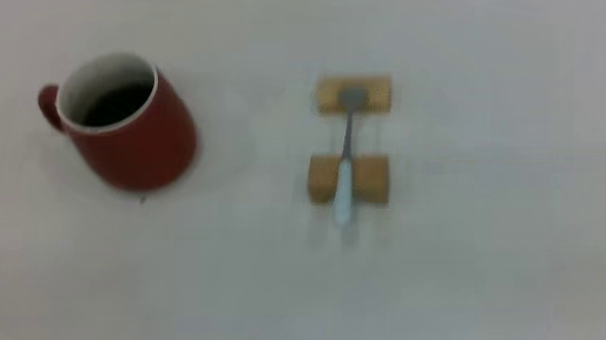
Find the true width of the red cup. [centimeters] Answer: 11.3 centimeters.
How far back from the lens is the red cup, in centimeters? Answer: 54.5 centimeters.
